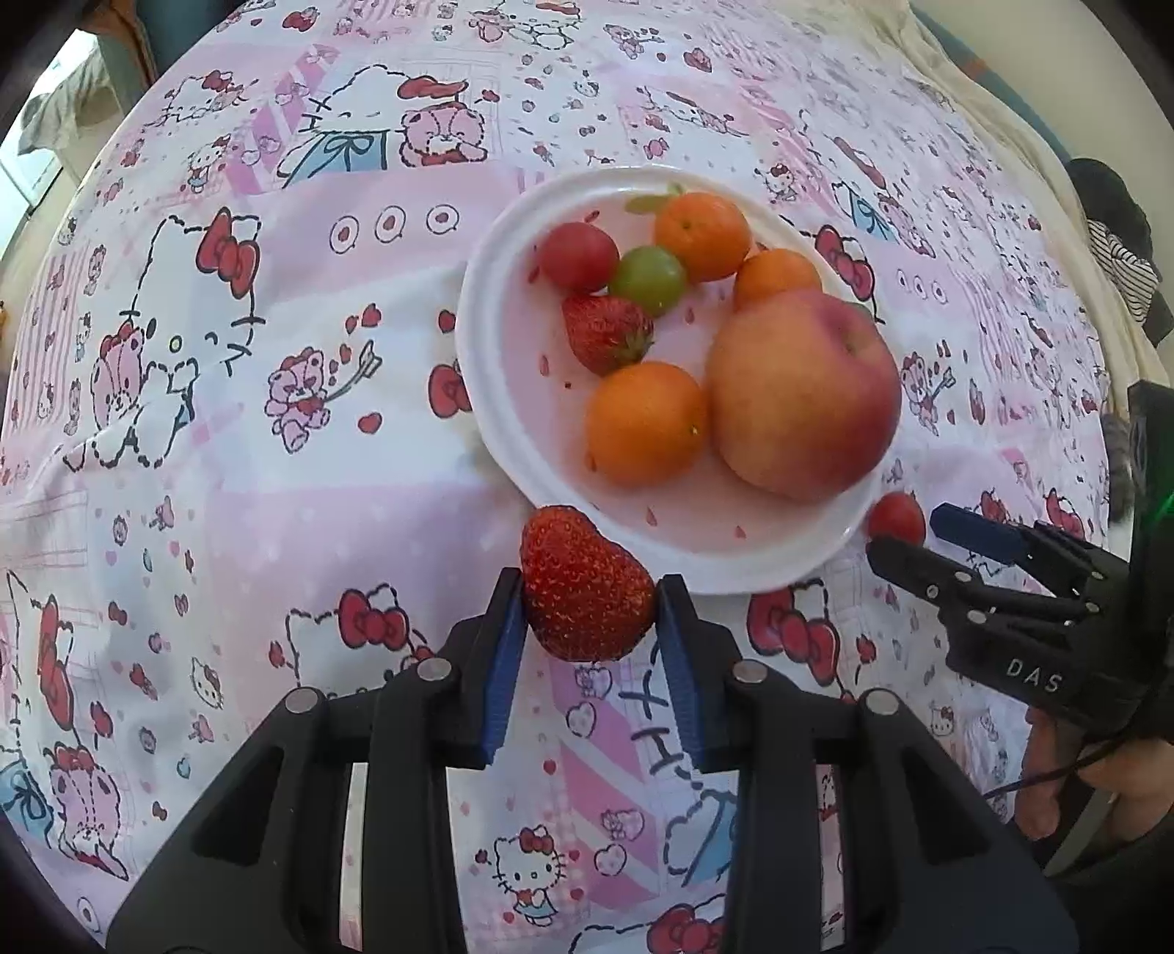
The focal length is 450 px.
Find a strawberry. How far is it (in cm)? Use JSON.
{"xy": [588, 594], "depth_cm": 10.3}
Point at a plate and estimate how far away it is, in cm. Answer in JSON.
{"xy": [706, 528], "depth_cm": 16.9}
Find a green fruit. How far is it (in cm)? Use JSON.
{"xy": [650, 276], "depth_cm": 17.1}
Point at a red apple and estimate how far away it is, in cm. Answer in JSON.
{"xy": [805, 382], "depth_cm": 12.8}
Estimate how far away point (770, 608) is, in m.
0.168
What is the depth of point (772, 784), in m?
0.048
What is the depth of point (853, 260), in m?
0.214
